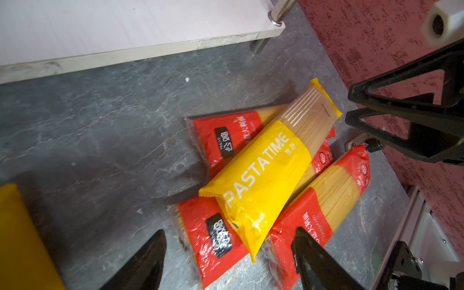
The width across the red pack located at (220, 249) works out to 48mm.
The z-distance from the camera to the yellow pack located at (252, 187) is 186mm.
